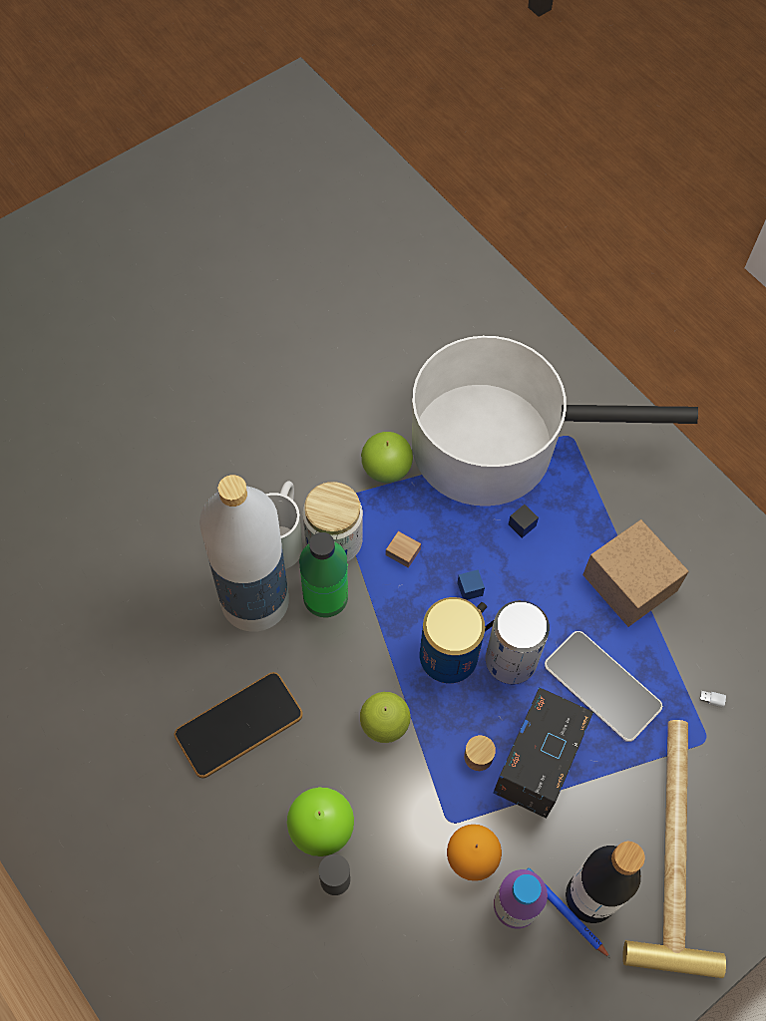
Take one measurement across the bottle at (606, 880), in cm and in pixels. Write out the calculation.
Actual size ≈ 5.8 cm
Edge pixels: (586, 860), (627, 901)
Apparent size = √((627 − 586)² + (901 − 860)²) = 58 px
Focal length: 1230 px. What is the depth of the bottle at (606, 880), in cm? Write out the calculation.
Distance from the camera = focal length × actual size / apparent size = 1230 × 5.8 / 58 = 123.0 cm
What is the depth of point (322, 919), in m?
1.416
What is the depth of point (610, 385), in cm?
175.1
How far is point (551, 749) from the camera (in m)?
1.427
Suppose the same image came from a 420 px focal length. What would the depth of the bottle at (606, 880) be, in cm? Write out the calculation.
Distance from the camera = focal length × actual size / apparent size = 420 × 5.8 / 58 = 42.0 cm
